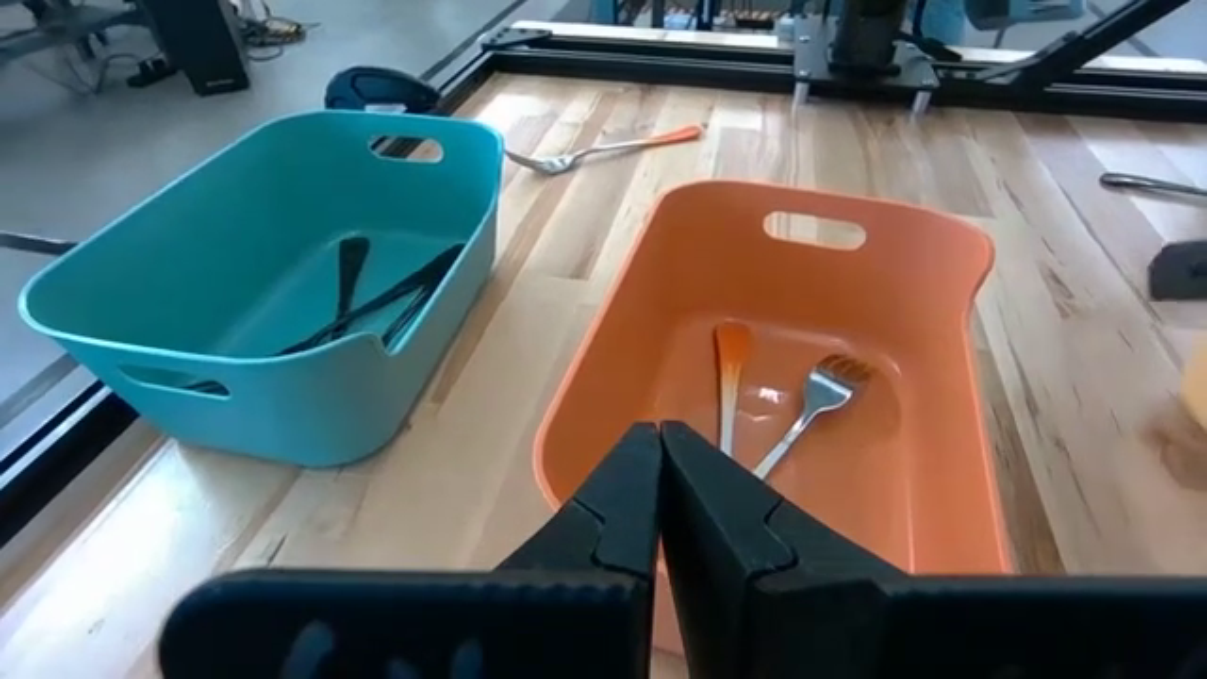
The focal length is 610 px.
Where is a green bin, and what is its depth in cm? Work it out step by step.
Pixel: (114, 300)
Endpoints: (135, 408), (500, 169)
Size in pixels = sqrt((500 - 135)^2 + (408 - 169)^2) = 436 px
True size ≈ 20.9 cm
Distance from the camera = focal length * true size / size in pixels = 610 * 20.9 / 436 = 29.2 cm
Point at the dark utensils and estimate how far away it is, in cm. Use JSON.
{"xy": [353, 261], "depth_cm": 38.0}
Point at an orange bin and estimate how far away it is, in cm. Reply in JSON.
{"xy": [632, 340], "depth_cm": 26.0}
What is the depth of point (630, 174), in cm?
47.2
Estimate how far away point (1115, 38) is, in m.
0.509
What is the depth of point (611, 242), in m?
0.402
